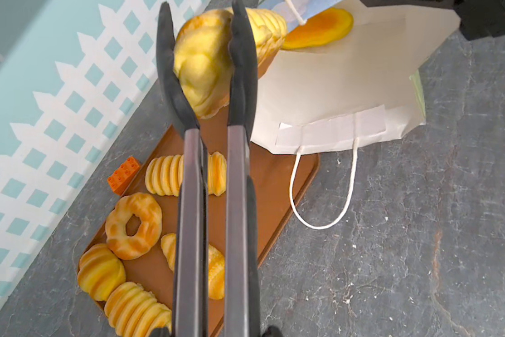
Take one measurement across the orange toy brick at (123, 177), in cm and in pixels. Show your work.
Physical span ≈ 6.7 cm
Opposite edges: (112, 190), (138, 161)
Span in pixels = √((138 − 112)² + (190 − 161)²) = 39 px
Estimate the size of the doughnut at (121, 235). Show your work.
Physical span ≈ 10.0 cm
Opposite edges: (133, 194), (133, 259)
Span in pixels = 259 − 194 = 65 px
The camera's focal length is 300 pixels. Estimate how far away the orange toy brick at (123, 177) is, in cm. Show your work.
Distance from the camera = focal length × physical span ÷ span in pixels = 300 × 6.7 ÷ 39 = 51.5 cm
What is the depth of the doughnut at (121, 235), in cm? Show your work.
Distance from the camera = focal length × physical span ÷ span in pixels = 300 × 10.0 ÷ 65 = 46.2 cm
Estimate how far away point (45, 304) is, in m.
0.537
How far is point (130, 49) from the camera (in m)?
0.610
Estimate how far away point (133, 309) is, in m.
0.426
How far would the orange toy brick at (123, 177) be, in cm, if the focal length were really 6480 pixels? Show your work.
Distance from the camera = focal length × physical span ÷ span in pixels = 6480 × 6.7 ÷ 39 = 1113.2 cm
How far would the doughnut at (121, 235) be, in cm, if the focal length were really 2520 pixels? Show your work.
Distance from the camera = focal length × physical span ÷ span in pixels = 2520 × 10.0 ÷ 65 = 387.7 cm
